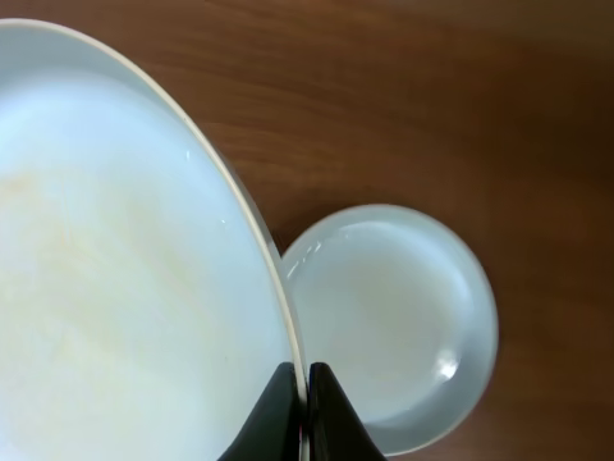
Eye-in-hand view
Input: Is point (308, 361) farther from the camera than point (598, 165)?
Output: No.
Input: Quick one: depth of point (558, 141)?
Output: The depth is 39.7 centimeters.
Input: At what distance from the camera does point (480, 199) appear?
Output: Its depth is about 37.1 centimeters.
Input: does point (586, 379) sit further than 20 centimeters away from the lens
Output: Yes.
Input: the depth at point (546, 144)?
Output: That's 39.4 centimeters.
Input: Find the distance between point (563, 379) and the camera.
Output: Looks like 36.0 centimeters.
